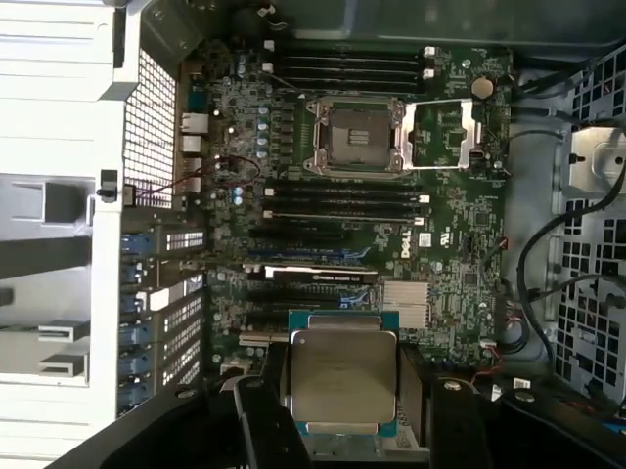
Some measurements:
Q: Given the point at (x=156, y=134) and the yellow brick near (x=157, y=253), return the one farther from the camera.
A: I don't see the yellow brick anywhere in the frame.
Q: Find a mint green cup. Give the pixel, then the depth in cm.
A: No mint green cup in view, so I can't say.
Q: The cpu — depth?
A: The depth is 15.7 centimetres.
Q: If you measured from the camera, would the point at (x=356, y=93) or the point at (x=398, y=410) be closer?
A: I'd say the point at (x=398, y=410).
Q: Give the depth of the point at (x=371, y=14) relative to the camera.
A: Looks like 32.3 centimetres.
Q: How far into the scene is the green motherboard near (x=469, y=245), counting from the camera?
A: The green motherboard near (x=469, y=245) sits about 37.0 centimetres away.
